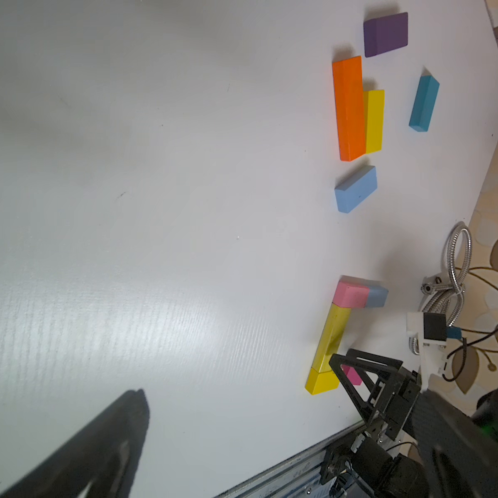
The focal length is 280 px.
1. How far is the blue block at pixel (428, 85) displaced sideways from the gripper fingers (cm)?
right by 19.1
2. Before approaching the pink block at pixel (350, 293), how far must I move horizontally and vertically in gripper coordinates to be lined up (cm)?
right by 9.0 / down by 12.7
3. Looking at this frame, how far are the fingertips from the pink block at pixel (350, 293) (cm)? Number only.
28.6
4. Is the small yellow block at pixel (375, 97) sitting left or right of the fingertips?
right
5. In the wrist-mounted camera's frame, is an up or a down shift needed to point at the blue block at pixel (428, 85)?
up
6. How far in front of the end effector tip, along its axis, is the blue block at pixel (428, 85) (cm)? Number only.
35.0
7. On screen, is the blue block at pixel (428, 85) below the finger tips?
no
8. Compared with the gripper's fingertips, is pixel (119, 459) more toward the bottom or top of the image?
bottom
